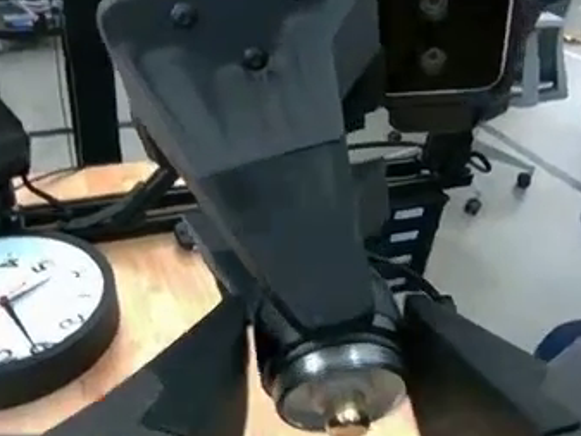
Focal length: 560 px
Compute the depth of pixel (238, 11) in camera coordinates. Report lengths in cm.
11.4 cm
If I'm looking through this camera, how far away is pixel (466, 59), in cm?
17.3 cm
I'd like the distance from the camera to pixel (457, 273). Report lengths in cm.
179.5 cm
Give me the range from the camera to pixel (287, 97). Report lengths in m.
0.105 m
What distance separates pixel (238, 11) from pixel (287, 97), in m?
0.024 m
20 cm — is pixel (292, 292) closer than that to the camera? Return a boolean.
True
